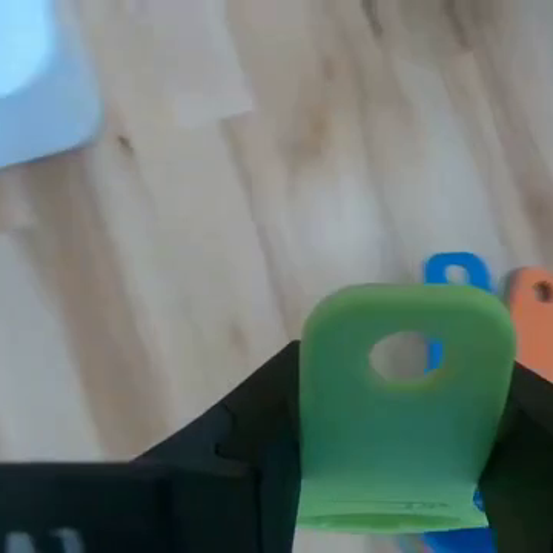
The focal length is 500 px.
Where does the orange handle located at (x=539, y=312) sit, left or right, with respect to the gripper? -> Going by the photo, right.
How far would the fingers have to move in a straight line to touch the green plastic measuring cup located at (x=406, y=403)? [millimetres] -> I estimate 30 mm.
Question for the scene: gripper goes 51 mm ahead in its facing direction — is the orange handle located at (x=539, y=312) still beyond it? Return a boolean. -> true
